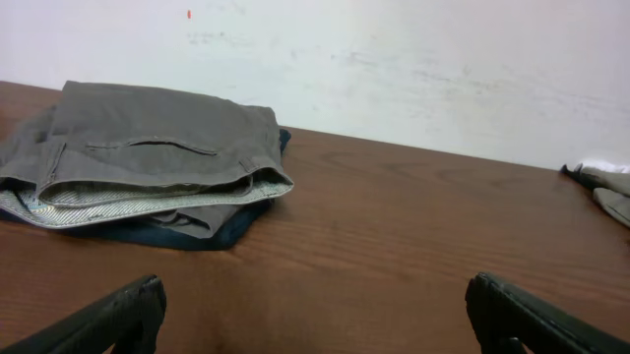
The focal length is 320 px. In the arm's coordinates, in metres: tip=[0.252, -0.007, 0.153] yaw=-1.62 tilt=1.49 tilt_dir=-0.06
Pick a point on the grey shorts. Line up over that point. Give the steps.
Grey shorts: pixel (134, 151)
Where the gripper would land: below the image
Gap right in the image ≈ -0.165 m
Gap up in the image ≈ 0.216 m
Image right, in the arm's axes = (cos(yaw), sin(yaw)) = (cos(-1.62), sin(-1.62)) = (-0.049, -0.999)
Image up, in the arm's axes = (-sin(yaw), cos(yaw)) = (0.999, -0.049)
Move = gap right · image right + gap up · image up = -0.165 · (-0.049, -0.999) + 0.216 · (0.999, -0.049) = (0.224, 0.154) m
Goal = tip + move = (0.252, -0.007) + (0.224, 0.154) = (0.476, 0.147) m
Distance to move = √(0.224² + 0.154²) = 0.272 m
Lined up to begin with (within 0.02 m)? 0.272 ≥ 0.02, so no
